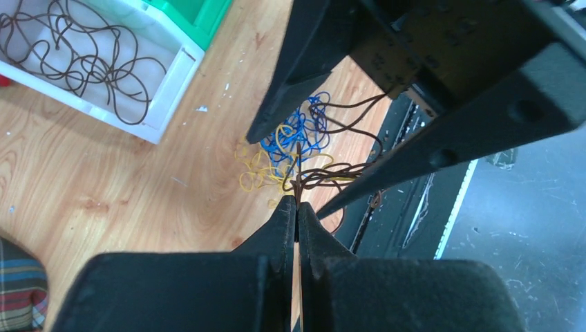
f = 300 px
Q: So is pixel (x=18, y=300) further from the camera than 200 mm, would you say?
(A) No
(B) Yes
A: B
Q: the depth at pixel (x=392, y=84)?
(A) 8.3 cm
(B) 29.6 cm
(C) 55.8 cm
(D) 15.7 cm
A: D
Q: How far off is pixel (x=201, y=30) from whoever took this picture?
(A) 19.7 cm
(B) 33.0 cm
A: B
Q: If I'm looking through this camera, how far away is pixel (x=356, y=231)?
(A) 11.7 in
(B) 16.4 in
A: B
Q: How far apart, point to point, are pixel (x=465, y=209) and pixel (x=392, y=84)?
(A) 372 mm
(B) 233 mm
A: A
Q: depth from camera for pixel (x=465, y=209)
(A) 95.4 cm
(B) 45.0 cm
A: B
